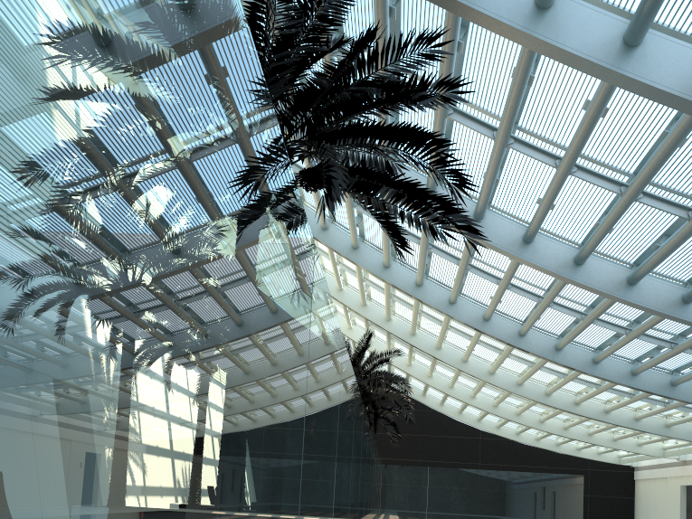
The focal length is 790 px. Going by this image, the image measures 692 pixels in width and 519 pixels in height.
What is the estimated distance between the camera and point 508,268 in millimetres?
15959

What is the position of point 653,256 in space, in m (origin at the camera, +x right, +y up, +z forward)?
(4.76, 0.02, 12.63)

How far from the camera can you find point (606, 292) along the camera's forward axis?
45.6ft

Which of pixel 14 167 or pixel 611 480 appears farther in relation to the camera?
pixel 611 480

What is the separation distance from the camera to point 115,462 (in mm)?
1521

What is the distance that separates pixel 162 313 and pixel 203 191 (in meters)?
0.50

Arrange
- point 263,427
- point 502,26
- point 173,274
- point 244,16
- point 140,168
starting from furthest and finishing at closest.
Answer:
point 502,26, point 263,427, point 244,16, point 173,274, point 140,168

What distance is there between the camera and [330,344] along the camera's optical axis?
21.0 feet

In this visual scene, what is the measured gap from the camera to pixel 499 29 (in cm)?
875

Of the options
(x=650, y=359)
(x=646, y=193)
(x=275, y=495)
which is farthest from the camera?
(x=650, y=359)

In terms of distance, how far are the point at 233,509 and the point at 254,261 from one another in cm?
93

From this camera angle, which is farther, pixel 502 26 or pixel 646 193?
pixel 646 193

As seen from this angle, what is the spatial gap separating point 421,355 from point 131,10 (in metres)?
28.0

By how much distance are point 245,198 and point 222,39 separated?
564 mm

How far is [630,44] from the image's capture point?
27.7 feet

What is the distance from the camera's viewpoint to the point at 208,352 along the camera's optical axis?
2293 mm

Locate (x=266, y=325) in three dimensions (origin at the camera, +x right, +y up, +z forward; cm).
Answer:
(-33, -27, 329)

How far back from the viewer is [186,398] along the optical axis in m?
2.06

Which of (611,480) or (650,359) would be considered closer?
(650,359)

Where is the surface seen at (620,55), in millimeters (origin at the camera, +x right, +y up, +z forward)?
(2704, 1968, 8431)

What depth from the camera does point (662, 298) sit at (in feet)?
45.3

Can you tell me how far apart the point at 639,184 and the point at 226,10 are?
364 inches

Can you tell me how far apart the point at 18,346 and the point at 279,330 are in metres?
2.52
